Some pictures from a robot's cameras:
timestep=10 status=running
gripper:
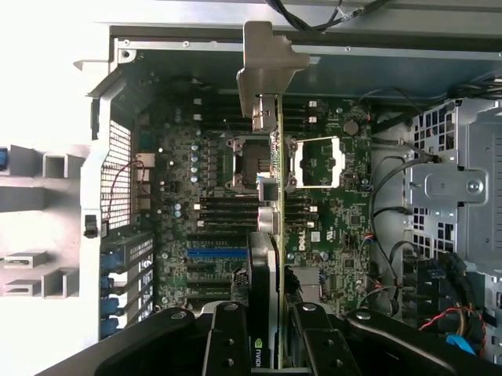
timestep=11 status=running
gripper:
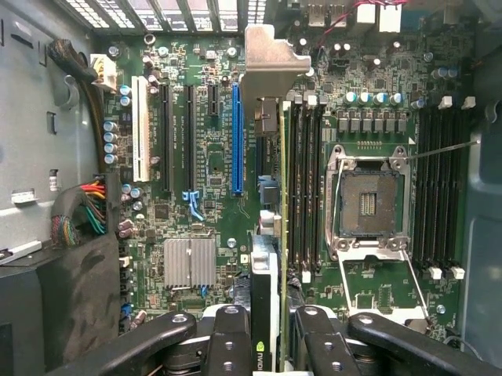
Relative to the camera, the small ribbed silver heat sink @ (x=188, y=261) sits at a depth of 27.1 cm.
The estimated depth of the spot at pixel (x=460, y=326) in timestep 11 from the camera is 28.3 cm.
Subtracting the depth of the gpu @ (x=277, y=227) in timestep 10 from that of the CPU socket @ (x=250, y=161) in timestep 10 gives 25.9 cm.
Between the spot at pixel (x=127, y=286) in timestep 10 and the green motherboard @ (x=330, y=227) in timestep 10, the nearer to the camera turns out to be the spot at pixel (x=127, y=286) in timestep 10.
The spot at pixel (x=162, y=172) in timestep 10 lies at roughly 40.2 cm from the camera.
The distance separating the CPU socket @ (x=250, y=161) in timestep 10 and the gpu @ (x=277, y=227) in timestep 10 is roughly 26.5 cm.
